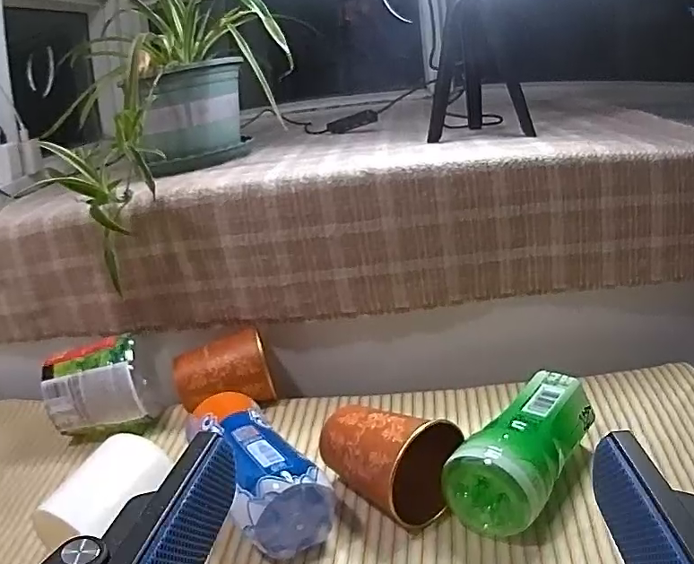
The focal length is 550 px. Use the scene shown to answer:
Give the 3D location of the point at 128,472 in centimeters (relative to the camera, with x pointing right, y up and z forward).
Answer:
(-14.3, -12.1, 32.2)

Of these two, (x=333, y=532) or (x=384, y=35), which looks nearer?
(x=333, y=532)

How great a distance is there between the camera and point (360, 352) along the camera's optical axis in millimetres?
507

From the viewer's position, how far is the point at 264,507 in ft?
0.966

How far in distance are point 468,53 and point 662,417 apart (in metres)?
0.378

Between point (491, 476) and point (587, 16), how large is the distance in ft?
3.685

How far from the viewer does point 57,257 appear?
50.1 cm

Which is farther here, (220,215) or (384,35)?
(384,35)

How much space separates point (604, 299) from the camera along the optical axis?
18.47 inches

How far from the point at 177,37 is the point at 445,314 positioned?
412mm

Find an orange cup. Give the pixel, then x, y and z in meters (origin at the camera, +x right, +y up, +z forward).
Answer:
[390,462], at (0.024, -0.105, 0.308)

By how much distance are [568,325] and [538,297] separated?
0.136 feet

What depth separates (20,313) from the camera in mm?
529

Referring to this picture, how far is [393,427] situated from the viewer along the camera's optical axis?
33.1cm

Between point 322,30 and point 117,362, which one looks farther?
point 322,30

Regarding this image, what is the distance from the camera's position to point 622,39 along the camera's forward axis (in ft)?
3.452

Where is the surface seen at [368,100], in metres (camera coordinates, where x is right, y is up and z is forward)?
(0.041, 0.388, 1.140)

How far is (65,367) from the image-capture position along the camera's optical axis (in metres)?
0.442
